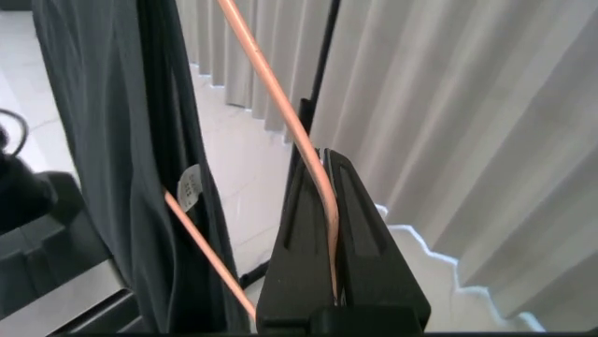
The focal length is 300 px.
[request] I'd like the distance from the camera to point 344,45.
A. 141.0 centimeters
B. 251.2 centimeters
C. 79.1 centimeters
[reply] A.
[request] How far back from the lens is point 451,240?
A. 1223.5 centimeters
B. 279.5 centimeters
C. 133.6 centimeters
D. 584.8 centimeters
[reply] C.
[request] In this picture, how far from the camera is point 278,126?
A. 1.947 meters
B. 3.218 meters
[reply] A.
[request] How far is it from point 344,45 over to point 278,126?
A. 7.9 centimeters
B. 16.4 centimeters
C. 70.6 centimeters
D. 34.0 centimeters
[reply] C.
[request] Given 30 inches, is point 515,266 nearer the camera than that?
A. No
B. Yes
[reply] A.
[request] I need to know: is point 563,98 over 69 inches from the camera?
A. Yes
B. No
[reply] B.
